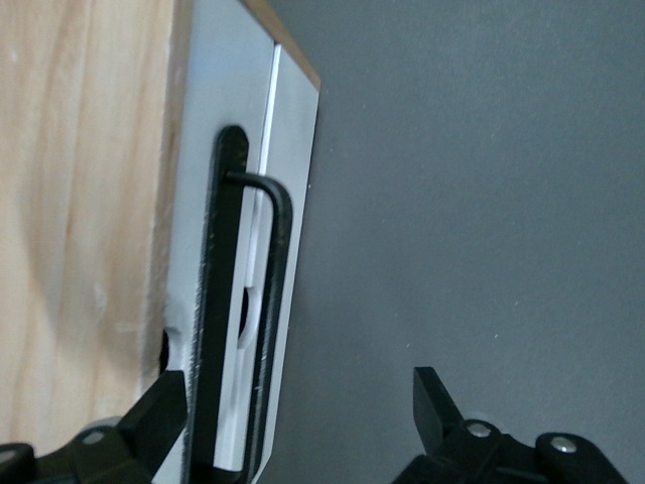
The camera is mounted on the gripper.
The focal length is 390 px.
(1) Please tell me the depth of the spot at (140, 460) as seen from the camera. No need to be exact.
Solution: about 113 millimetres
(2) Could you estimate how far the spot at (623, 324) is from the camera? No need to be exact.
Solution: about 303 millimetres
(3) I want to know how far the spot at (136, 219) is from the camera. No need to be exact.
Solution: about 138 millimetres
(4) quick check: the spot at (274, 17) or the spot at (327, 464) closer to cam?
Solution: the spot at (274, 17)
(5) Which is nearer in depth, the spot at (19, 261) or the spot at (487, 140)?
Solution: the spot at (19, 261)
(6) Based on this photo, what's the distance between the spot at (487, 140) and the spot at (327, 464)? No need to be exact.
Solution: about 320 millimetres
(7) For the log: distance between the spot at (136, 219) and the spot at (140, 460)? No need to be exact.
Solution: about 78 millimetres
(8) What's the straight distance from the spot at (274, 17) over to the spot at (19, 261)? No need to be exact.
Solution: about 170 millimetres
